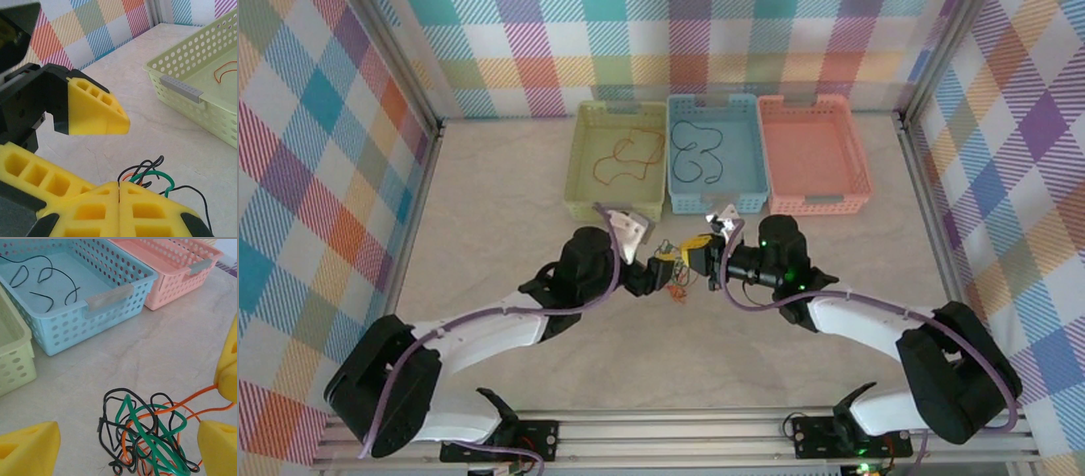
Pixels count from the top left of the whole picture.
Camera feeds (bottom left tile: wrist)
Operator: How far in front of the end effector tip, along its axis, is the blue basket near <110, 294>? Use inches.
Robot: 7.7
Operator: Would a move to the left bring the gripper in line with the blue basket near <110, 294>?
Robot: yes
